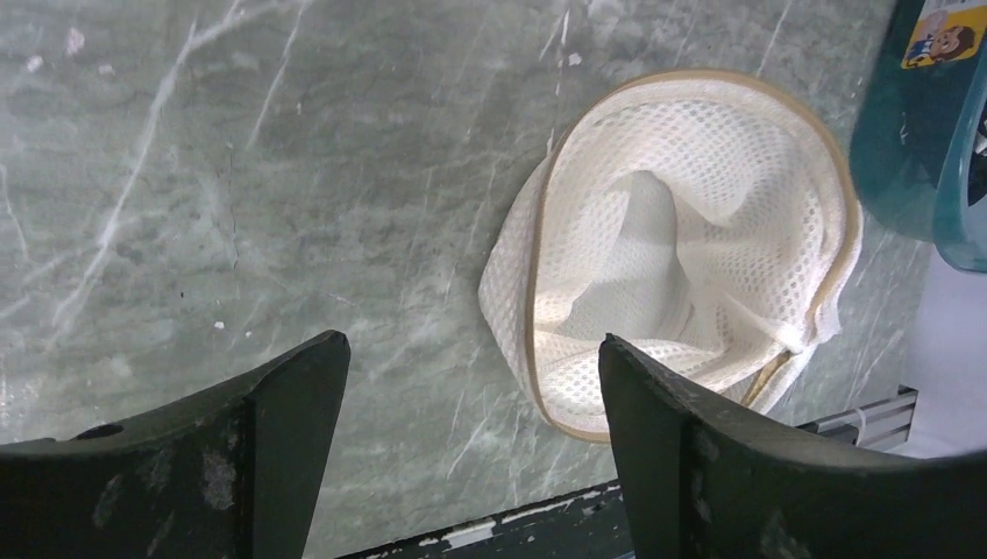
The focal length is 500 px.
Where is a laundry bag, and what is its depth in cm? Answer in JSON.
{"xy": [676, 245], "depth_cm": 32.5}
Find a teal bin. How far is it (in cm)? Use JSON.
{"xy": [920, 134], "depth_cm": 38.7}
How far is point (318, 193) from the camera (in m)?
0.203
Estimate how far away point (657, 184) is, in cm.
30.6
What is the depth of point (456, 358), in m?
0.255
